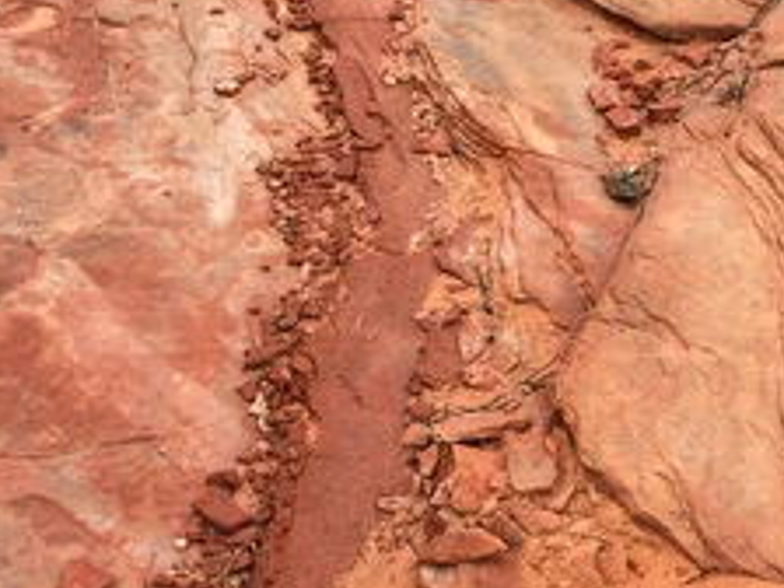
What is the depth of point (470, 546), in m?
3.15
